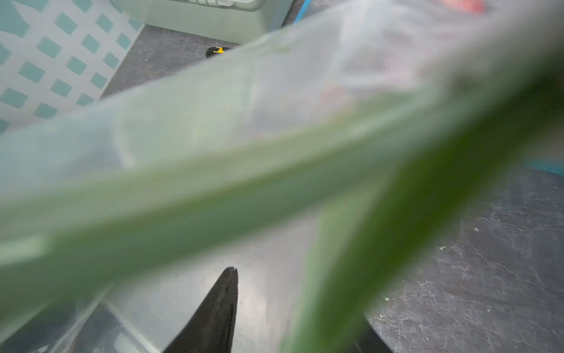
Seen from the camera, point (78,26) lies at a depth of 45.2 cm.
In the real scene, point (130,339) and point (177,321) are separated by 8.5 cm, point to point.
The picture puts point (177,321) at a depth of 30.4 cm.
